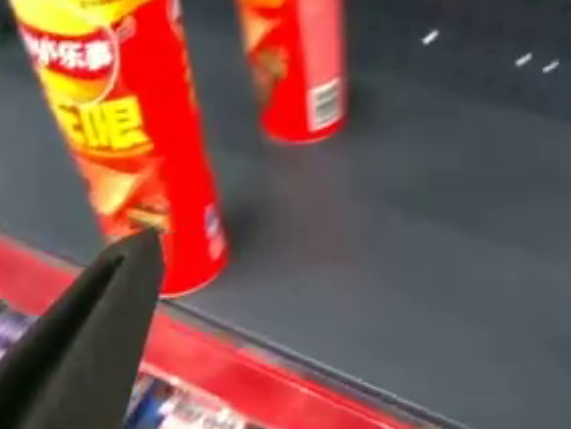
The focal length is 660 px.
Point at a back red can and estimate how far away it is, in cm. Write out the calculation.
Position in the image: (288, 23)
Opposite edges: (241, 29), (344, 21)
Apparent span = √((344 - 241)² + (29 - 21)²) = 103 px
True span ≈ 6.8 cm
Depth = focal length · true span / apparent span = 660 · 6.8 / 103 = 43.6 cm
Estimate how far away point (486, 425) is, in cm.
32.9
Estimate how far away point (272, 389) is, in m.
0.359
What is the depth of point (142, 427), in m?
0.777
